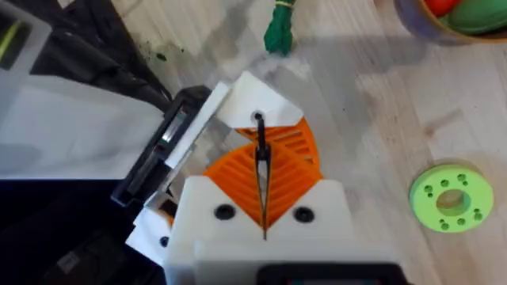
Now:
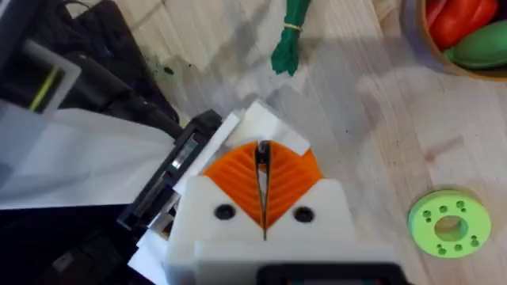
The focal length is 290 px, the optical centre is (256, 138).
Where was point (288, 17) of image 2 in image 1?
out of view
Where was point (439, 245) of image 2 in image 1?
[441, 219]
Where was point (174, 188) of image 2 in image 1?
[166, 162]
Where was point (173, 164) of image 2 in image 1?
[164, 137]
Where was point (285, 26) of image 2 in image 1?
[276, 4]
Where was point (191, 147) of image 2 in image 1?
[180, 119]
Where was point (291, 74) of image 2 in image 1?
[285, 54]
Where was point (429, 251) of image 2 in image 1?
[432, 226]
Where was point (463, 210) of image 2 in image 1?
[465, 184]
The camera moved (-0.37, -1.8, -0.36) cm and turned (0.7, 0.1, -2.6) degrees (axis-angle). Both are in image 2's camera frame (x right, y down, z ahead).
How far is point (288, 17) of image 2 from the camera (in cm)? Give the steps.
Match in image 1: out of view, so can't triangulate
Estimated depth ~ 32.5 cm
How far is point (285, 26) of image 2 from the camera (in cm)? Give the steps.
Match in image 1: (276, 4)
Lens distortion: small
Corrected for the turn = (276, 4) rotated by (-0.7, -0.1, 2.6) degrees = (281, 9)
Parallax in y = 9 - 26 = -17 px
Pixels from centre = 9 - 138 = -129 px
Depth = (focal length * move down - pixels from centre * move ahead) / parallax = (290 * (-1.8) - (-129) * (-0.36)) / (-17) = (-522 - 46.44) / (-17) = -568.44 / (-17) = 33.4 cm
